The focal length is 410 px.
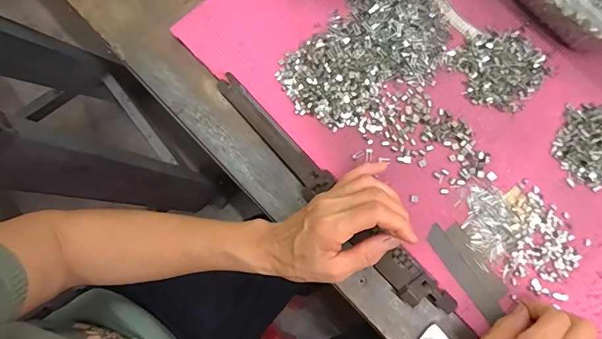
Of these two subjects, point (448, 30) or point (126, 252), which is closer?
point (126, 252)

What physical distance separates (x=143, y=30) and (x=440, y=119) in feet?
1.106

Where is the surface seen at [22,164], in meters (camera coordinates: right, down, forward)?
(-0.396, -0.007, 0.579)

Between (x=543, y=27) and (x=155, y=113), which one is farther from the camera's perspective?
(x=155, y=113)

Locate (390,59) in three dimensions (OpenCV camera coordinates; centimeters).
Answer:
(9.4, -11.4, 42.4)

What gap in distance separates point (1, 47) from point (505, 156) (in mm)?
848

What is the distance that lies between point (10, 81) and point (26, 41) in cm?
51.2

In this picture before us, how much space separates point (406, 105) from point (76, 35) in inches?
46.12

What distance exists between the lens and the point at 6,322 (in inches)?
10.90

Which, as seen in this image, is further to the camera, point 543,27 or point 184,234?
point 543,27

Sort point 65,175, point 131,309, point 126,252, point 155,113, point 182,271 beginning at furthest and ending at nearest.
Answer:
1. point 155,113
2. point 65,175
3. point 131,309
4. point 182,271
5. point 126,252

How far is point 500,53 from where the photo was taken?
419 mm

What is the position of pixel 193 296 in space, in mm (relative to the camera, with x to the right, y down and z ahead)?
(-149, 176, 564)

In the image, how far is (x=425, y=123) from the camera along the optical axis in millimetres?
415

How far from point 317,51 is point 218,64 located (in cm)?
10.3

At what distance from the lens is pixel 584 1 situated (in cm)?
41.6

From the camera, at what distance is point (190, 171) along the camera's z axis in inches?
39.06

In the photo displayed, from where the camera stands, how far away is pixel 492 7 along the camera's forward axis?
447 millimetres

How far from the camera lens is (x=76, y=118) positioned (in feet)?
3.533

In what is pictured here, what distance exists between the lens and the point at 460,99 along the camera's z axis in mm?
422

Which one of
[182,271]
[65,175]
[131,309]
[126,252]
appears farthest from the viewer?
[65,175]

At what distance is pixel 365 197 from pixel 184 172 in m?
0.699

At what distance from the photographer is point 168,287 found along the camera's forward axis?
56.1 centimetres
